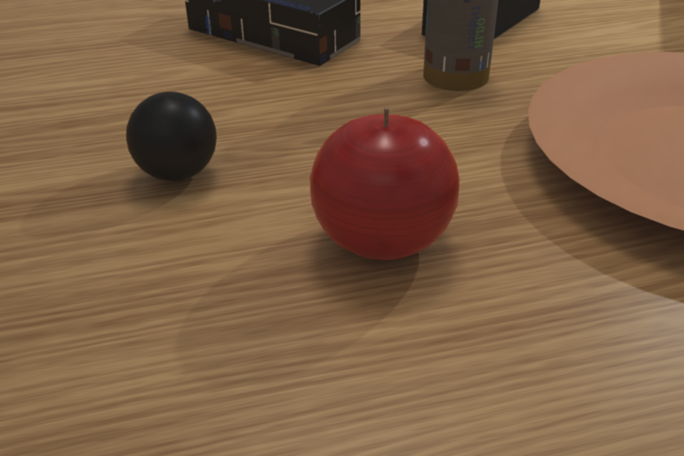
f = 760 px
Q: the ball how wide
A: 5.5cm
